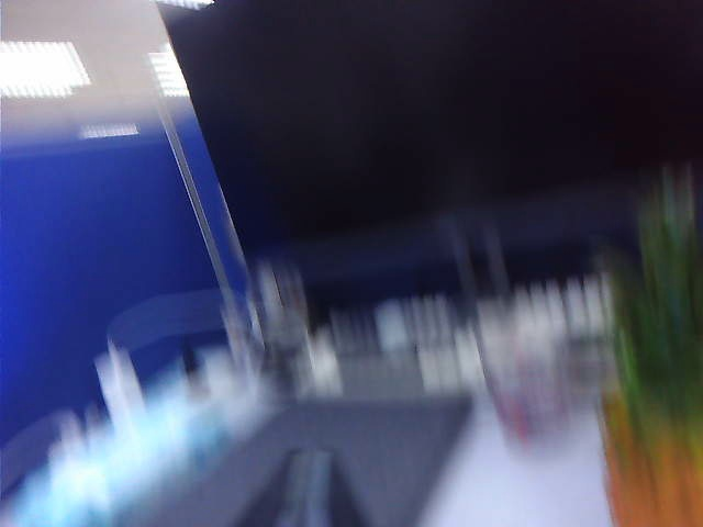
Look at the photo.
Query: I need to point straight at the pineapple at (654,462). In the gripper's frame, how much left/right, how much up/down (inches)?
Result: Move the gripper 6.8 inches to the right and 6.3 inches down.
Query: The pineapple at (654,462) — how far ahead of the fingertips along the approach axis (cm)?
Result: 12.1 centimetres from the fingertips.
